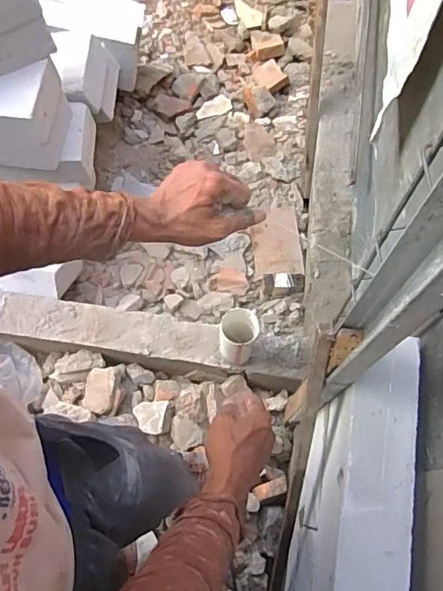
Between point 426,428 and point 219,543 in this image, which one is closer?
point 219,543

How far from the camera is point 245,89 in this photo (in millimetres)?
2063

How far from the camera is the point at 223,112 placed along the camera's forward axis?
2085mm

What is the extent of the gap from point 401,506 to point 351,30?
197.8 centimetres

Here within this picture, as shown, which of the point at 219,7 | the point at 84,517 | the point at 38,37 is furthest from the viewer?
the point at 219,7

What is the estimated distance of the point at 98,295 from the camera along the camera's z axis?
180.0cm

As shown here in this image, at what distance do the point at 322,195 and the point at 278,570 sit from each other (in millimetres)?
1172

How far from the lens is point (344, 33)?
2.08 m

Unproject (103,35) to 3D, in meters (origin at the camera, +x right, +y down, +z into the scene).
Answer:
(-0.386, -0.846, 1.710)

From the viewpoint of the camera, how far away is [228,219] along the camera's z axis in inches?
21.60

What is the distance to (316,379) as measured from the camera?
777 mm

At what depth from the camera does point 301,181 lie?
193.3cm

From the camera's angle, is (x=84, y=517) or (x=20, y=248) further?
(x=84, y=517)

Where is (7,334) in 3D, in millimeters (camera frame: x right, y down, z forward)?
(-660, 125, 1544)

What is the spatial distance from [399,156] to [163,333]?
81.8 cm

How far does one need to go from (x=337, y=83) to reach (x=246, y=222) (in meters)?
1.57

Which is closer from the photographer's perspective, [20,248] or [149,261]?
[20,248]

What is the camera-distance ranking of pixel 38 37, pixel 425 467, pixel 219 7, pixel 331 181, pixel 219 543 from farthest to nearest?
pixel 219 7 → pixel 331 181 → pixel 38 37 → pixel 425 467 → pixel 219 543

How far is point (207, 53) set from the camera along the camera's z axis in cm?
215.3

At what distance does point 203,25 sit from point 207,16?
49mm

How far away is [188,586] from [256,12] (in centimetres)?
236.1

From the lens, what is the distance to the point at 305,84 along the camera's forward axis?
214.3 cm

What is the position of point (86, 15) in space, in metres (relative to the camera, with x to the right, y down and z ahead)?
(-0.441, -0.913, 1.718)
